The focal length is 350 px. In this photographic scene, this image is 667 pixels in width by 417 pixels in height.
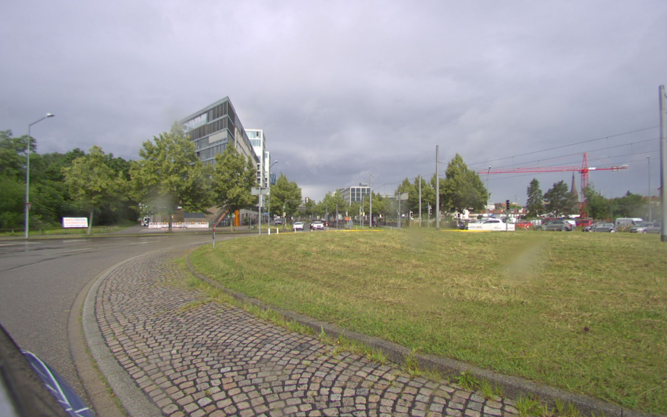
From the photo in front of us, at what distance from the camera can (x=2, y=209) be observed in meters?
40.2

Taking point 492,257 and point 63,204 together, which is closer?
point 492,257

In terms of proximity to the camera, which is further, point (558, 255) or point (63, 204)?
point (63, 204)

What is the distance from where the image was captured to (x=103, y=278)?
8354 mm

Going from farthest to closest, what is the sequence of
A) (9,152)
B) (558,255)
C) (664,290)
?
(9,152) → (558,255) → (664,290)

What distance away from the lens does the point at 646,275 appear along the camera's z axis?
696 centimetres

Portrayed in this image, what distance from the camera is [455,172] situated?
69.2 meters

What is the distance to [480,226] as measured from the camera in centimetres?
4910

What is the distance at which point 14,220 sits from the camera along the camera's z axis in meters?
41.4

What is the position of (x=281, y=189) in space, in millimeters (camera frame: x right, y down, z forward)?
(-10444, -3884, 78215)

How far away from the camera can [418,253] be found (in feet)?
34.4

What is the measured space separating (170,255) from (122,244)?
10122 mm

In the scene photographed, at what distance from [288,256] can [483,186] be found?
6629 cm

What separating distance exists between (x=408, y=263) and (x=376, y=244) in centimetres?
564

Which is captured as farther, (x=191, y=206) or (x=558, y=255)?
(x=191, y=206)

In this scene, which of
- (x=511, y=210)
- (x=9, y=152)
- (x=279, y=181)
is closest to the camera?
(x=511, y=210)

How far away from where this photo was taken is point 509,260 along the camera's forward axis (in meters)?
8.44

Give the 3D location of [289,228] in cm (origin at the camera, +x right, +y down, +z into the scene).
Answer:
(-729, 387, 6588)

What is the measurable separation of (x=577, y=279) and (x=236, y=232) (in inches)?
1845

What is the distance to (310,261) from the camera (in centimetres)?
964

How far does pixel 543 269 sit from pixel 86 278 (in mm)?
10705

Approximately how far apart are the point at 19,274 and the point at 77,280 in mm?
2467

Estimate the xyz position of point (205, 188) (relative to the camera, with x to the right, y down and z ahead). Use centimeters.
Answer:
(-1446, -218, 4065)
